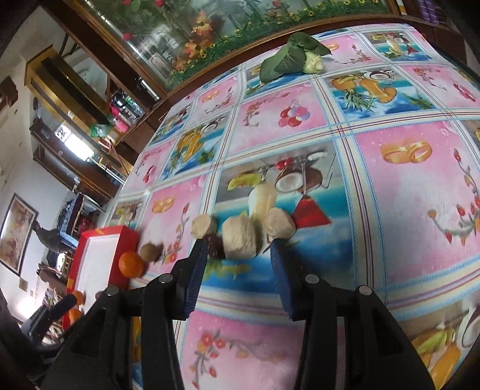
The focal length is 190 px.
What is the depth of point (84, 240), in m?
0.324
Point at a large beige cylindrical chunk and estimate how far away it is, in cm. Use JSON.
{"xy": [240, 236], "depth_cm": 12.3}
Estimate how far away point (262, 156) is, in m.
0.184
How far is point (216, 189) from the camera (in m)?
0.196
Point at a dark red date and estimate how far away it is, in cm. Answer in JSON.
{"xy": [214, 244], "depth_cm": 14.8}
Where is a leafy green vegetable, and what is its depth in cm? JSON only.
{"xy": [292, 57], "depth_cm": 22.2}
